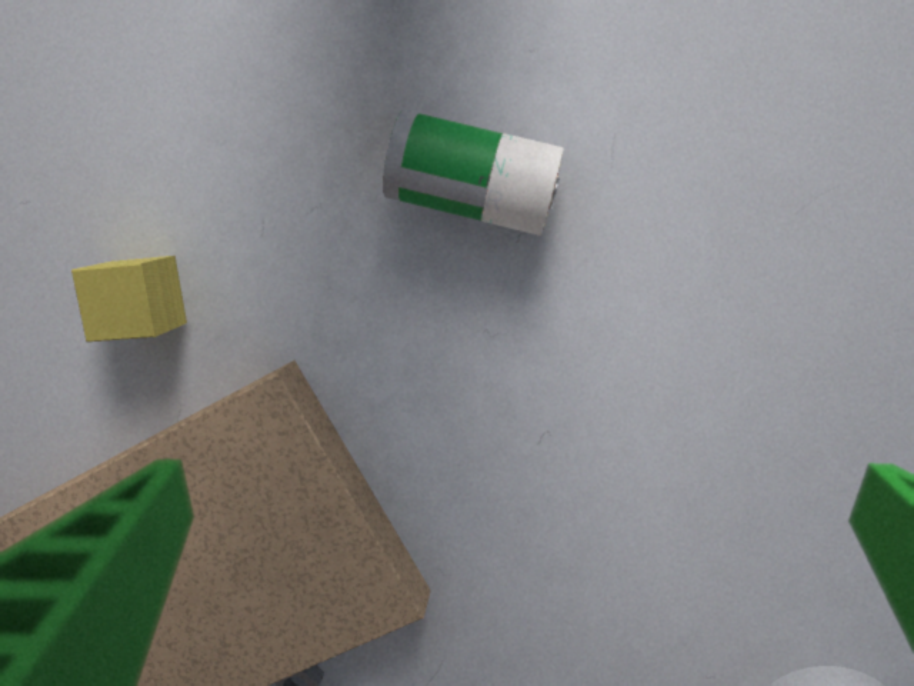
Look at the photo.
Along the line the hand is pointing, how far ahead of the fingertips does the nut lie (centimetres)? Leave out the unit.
13.8

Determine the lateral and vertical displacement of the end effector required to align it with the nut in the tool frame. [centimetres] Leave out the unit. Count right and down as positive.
(-7.9, 23.0)

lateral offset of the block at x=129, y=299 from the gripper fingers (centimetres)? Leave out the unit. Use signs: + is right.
-13.8

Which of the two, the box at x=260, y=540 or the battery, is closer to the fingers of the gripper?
battery

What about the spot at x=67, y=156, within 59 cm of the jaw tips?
Yes

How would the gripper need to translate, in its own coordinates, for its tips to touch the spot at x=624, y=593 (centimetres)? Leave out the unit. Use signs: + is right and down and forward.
(6.4, 18.5, 14.7)

